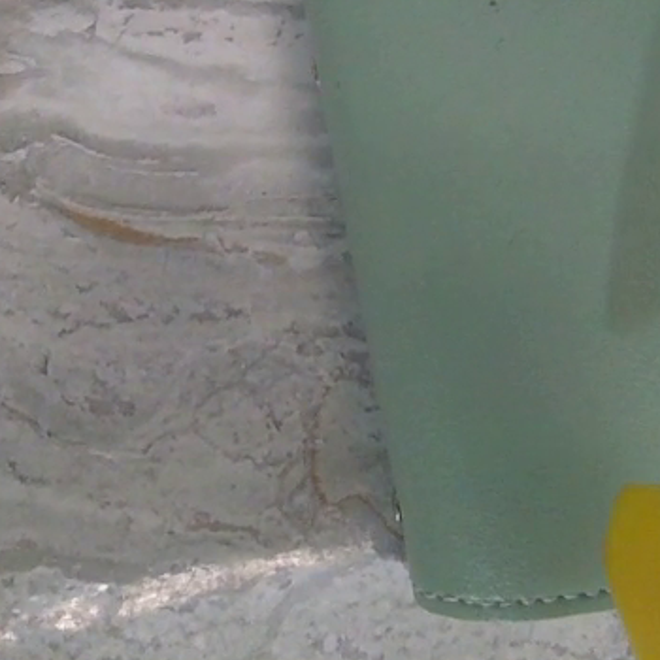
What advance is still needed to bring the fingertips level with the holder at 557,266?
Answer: About 2.7 centimetres, forward only.
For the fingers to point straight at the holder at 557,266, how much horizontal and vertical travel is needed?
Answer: 4.7 centimetres to the right and 2.3 centimetres up.
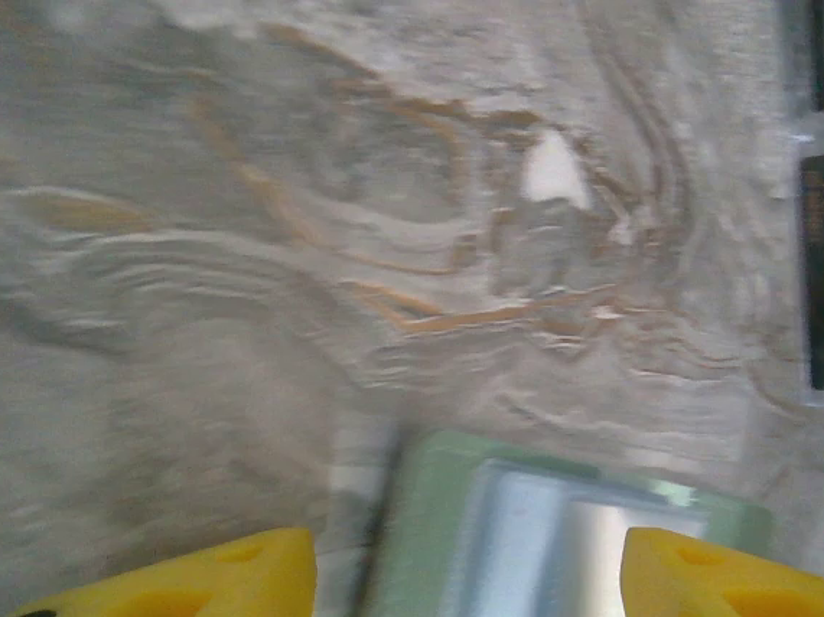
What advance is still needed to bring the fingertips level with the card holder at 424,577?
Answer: About 1.3 centimetres, forward only.
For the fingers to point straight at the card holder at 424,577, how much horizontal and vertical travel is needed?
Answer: 0.8 centimetres to the left and 1.8 centimetres down.
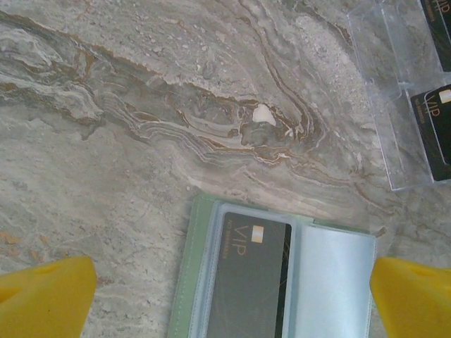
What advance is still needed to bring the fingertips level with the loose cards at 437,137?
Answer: About 17.4 centimetres, forward only.
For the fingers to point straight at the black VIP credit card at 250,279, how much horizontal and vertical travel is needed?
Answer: 1.3 centimetres to the right and 8.1 centimetres down.
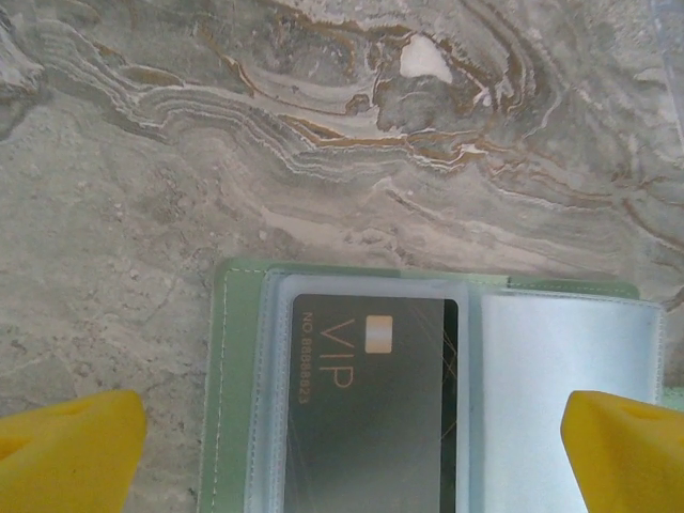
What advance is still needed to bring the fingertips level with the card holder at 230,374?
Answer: About 2.6 centimetres, forward only.
